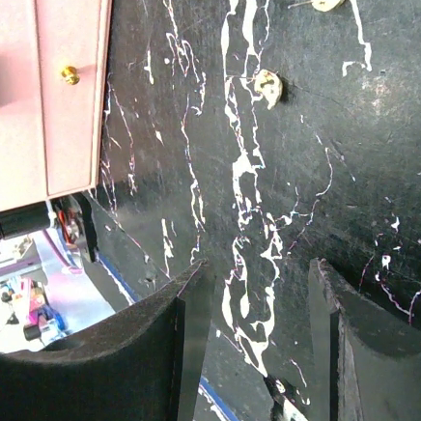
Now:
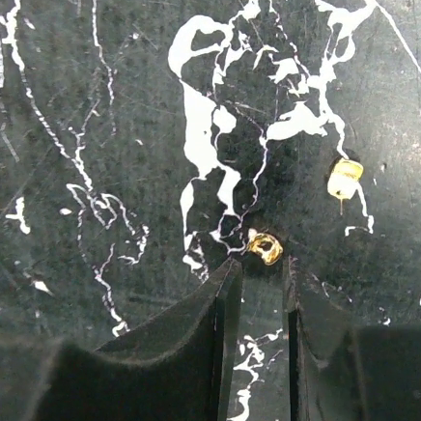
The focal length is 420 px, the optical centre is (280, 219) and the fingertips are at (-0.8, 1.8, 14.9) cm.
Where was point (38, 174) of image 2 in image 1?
[154, 26]
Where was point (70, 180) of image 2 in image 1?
[167, 28]
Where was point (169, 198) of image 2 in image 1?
[215, 39]
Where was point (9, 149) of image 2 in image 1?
[143, 5]
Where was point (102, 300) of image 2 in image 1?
[185, 154]
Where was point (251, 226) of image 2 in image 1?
[266, 68]
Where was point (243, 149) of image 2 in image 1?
out of view
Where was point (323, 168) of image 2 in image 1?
out of view
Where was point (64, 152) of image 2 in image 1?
[164, 1]
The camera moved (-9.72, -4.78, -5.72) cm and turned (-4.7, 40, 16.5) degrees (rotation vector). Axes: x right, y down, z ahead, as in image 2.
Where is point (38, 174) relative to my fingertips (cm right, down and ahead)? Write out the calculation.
Match in image 1: (154, 26)
Lens distortion: small
Corrected for the turn = (154, 26) rotated by (4.7, -40, -16.5) degrees = (-535, -60)
Disparity in x = -535 − 38 = -573 px
Pixels from centre = -535 − 280 = -815 px
Depth = (focal length × move right − pixels from centre × move ahead) ÷ disparity = (420 × (-9.72) − (-815) × (-5.72)) ÷ (-573) = (-4082.4 − 4661.8) ÷ (-573) = -8744.2 ÷ (-573) = 15.3 cm
Right of the camera = (x − centre x) × depth ÷ focal length = (38 − 280) × 15.3 ÷ 420 = -8.8 cm
Down from the camera = (y − centre y) × depth ÷ focal length = (174 − 219) × 15.3 ÷ 420 = -1.6 cm
Offset = (right, down, depth) − fingertips = (-8.8, -1.6, 15.3) − (-0.8, 1.8, 14.9) = (-8.0, -3.4, 0.4) cm
Is that point where the fingertips would close? no
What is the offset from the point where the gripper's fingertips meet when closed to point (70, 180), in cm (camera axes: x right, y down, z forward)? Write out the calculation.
Match in image 1: (167, 28)
Lens distortion: small
Corrected for the turn = (167, 28) rotated by (4.7, -40, -16.5) degrees = (-484, -53)
Disparity in x = -484 − 70 = -554 px
Pixels from centre = -484 − 280 = -764 px
Depth = (focal length × move right − pixels from centre × move ahead) ÷ disparity = (420 × (-9.72) − (-764) × (-5.72)) ÷ (-554) = (-4082.4 − 4370.08) ÷ (-554) = -8452.48 ÷ (-554) = 15.3 cm
Right of the camera = (x − centre x) × depth ÷ focal length = (70 − 280) × 15.3 ÷ 420 = -7.7 cm
Down from the camera = (y − centre y) × depth ÷ focal length = (180 − 219) × 15.3 ÷ 420 = -1.4 cm
Offset = (right, down, depth) − fingertips = (-7.7, -1.4, 15.3) − (-0.8, 1.8, 14.9) = (-6.9, -3.2, 0.4) cm
Is that point where the fingertips would close? no
